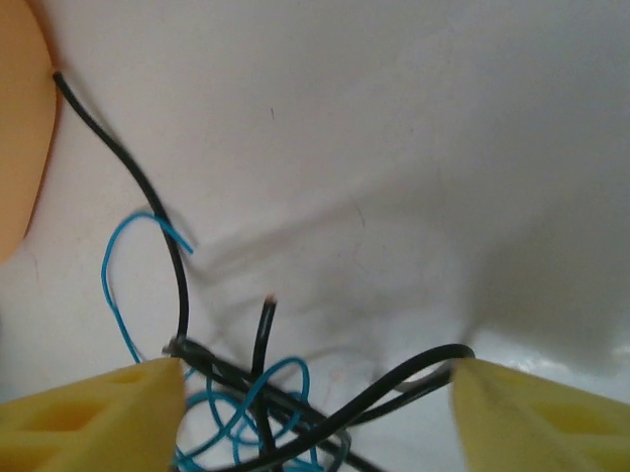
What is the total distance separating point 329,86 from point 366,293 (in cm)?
5.9

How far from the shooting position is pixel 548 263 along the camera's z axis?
9.2cm

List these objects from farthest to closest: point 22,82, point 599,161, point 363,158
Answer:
point 22,82 > point 363,158 > point 599,161

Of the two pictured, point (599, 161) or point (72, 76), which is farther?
point (72, 76)

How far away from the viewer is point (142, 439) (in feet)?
0.24

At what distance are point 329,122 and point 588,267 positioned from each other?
0.07 meters

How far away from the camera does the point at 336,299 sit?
0.401 feet

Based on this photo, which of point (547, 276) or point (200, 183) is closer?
point (547, 276)

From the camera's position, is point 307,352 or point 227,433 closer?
point 307,352

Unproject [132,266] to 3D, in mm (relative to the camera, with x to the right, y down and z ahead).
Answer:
(-75, 13, 163)

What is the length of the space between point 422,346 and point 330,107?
72 mm

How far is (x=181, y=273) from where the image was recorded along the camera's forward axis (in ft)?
0.48

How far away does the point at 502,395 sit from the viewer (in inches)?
2.83

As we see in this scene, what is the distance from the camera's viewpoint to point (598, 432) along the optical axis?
0.07 m

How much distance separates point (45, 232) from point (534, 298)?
0.20m

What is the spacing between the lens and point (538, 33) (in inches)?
3.13

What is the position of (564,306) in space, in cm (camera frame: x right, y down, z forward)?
(5.9, 1.7, 9.4)

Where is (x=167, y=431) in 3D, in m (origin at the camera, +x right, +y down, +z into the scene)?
(-0.032, 0.042, 0.085)

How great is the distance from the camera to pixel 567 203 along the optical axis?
0.09 m

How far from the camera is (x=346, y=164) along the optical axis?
10.7cm

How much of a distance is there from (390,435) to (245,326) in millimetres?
61

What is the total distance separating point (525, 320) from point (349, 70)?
0.251 feet

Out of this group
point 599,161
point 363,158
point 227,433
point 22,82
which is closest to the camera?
point 599,161
